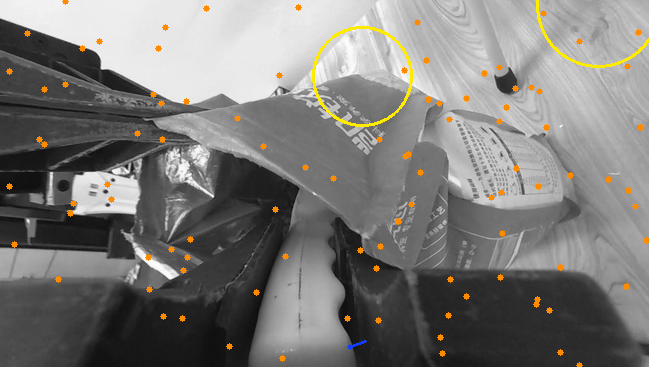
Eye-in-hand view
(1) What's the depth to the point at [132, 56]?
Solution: 61.4 cm
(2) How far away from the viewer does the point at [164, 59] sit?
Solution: 63.4 cm
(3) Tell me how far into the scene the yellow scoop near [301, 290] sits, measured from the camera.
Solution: 8.1 cm
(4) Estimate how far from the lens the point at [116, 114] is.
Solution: 12.1 cm
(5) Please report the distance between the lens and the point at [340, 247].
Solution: 10.3 cm
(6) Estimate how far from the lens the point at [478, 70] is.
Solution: 40.5 cm
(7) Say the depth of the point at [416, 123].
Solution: 14.7 cm
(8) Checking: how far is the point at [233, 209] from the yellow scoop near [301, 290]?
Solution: 7.4 cm
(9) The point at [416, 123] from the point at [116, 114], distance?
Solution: 12.1 cm
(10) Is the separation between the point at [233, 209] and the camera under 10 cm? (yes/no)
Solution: no
